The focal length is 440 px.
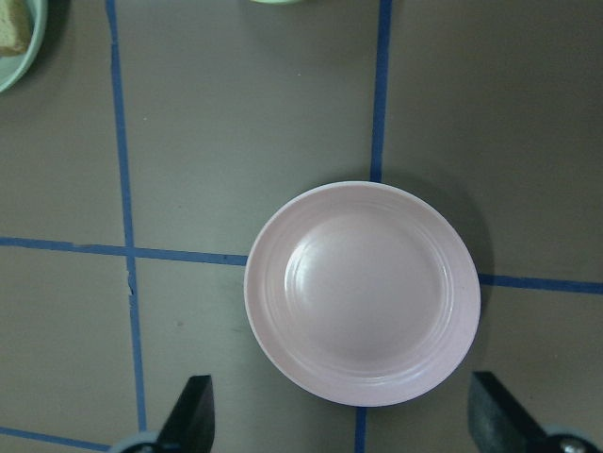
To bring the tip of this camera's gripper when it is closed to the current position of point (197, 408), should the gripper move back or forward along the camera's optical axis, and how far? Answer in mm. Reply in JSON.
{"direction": "back", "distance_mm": 35}

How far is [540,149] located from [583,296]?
13.4 cm

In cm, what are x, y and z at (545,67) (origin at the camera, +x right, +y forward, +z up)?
(19.2, 34.7, 12.8)

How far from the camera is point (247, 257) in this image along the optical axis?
1.401 feet

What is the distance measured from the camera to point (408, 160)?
0.381 meters

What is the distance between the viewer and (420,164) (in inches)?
14.94

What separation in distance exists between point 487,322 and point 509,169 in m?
0.138

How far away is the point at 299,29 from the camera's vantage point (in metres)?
0.374

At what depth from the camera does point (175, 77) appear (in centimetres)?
40.1

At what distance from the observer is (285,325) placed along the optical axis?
420mm

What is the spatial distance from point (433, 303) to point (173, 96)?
0.305 meters

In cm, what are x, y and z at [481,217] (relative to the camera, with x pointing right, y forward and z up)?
(15.4, 38.0, 0.9)

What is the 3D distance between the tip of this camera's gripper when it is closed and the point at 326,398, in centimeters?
26.2

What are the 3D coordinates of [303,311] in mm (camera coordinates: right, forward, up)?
(0, 419, -80)

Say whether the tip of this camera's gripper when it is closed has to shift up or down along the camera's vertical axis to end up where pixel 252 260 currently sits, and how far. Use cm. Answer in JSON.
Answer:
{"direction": "up", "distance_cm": 2.9}

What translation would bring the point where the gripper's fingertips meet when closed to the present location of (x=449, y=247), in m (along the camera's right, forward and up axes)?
(0.111, 0.209, 0.041)

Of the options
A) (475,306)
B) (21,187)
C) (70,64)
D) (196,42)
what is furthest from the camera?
(21,187)

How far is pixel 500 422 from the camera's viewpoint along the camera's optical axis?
12.3 cm

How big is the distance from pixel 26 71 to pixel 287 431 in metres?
0.448

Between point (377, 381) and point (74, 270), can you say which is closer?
point (377, 381)

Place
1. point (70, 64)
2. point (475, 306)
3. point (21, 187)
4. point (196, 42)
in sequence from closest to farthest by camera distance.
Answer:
1. point (475, 306)
2. point (196, 42)
3. point (70, 64)
4. point (21, 187)

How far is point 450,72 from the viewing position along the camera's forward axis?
14.17 inches

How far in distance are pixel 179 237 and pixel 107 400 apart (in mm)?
217

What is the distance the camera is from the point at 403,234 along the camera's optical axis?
1.265 feet

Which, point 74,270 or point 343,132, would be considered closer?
point 343,132

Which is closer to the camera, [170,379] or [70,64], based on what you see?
[70,64]

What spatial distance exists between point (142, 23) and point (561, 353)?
48.1 cm
